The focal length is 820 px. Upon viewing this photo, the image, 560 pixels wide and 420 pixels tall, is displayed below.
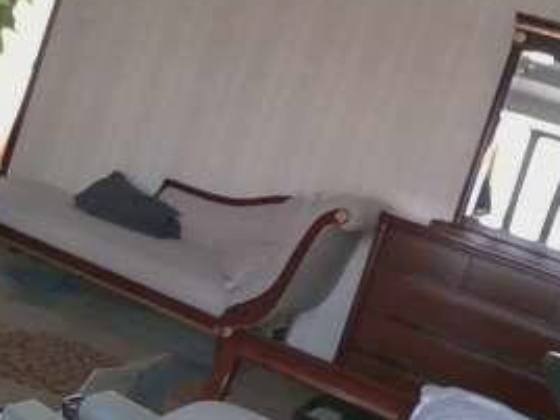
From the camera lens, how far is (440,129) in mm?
3693

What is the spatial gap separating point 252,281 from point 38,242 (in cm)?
98.1

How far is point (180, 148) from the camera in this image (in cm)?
410.5

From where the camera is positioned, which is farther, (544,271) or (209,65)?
(209,65)

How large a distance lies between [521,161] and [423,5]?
84.8cm

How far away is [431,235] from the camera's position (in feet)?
10.657

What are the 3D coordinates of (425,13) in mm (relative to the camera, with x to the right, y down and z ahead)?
(673, -903, 3724)

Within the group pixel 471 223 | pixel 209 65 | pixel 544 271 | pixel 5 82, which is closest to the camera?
pixel 544 271

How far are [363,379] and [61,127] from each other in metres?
2.923

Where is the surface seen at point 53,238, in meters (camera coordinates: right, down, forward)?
(-0.948, 0.117, 3.514)

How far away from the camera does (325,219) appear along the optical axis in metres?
3.093

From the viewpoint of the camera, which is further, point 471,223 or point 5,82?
point 5,82

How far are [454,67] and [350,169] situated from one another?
665 mm

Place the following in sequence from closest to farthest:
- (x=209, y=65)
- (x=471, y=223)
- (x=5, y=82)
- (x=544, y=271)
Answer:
(x=544, y=271)
(x=471, y=223)
(x=209, y=65)
(x=5, y=82)

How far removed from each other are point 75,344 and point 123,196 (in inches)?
33.86

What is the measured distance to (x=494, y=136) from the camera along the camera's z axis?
3.571m

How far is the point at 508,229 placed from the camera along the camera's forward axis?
3.563 meters

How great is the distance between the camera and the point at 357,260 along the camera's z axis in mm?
3662

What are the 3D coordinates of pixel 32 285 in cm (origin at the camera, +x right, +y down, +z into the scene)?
(-110.4, 33.9, 375.4)

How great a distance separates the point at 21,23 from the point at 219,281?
2.767 meters

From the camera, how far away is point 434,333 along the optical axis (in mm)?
3235

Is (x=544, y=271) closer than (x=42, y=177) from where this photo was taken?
Yes

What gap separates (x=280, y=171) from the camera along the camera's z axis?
3.936 meters
